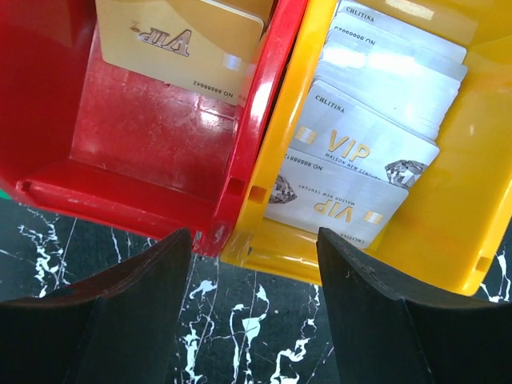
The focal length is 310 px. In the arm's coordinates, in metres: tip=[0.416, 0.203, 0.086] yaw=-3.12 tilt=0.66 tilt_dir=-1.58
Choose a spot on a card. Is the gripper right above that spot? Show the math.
Card: at (317, 194)
Spot straight below the gripper: (253, 236)
Gap right in the picture ≈ 0.040 m
Gap up in the picture ≈ 0.010 m
Picture right, in the arm's axes = (cos(yaw), sin(yaw)) = (cos(-3.12), sin(-3.12)) = (-1.000, -0.022)
Picture up, in the arm's axes = (-sin(yaw), cos(yaw)) = (0.022, -1.000)
Move = gap right · picture right + gap up · picture up = 0.040 · (-1.000, -0.022) + 0.010 · (0.022, -1.000) = (-0.040, -0.011) m
New position = tip + move = (0.416, 0.203) + (-0.040, -0.011) = (0.376, 0.192) m
Length of the move = √((-0.040)² + (-0.011)²) = 0.041 m
Lined up (within 0.02 m)? 0.041 ≥ 0.02, so no
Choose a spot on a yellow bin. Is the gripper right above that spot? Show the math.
Yellow bin: at (442, 239)
Spot straight below the gripper: (253, 236)
Gap right in the picture ≈ 0.101 m
Gap up in the picture ≈ -0.007 m
Picture right, in the arm's axes = (cos(yaw), sin(yaw)) = (cos(-3.12), sin(-3.12)) = (-1.000, -0.022)
Picture up, in the arm's axes = (-sin(yaw), cos(yaw)) = (0.022, -1.000)
Move = gap right · picture right + gap up · picture up = 0.101 · (-1.000, -0.022) + (-0.007) · (0.022, -1.000) = (-0.101, 0.005) m
New position = tip + move = (0.416, 0.203) + (-0.101, 0.005) = (0.315, 0.208) m
Length of the move = √((-0.101)² + 0.005²) = 0.101 m
Lined up (within 0.02 m)? 0.101 ≥ 0.02, so no
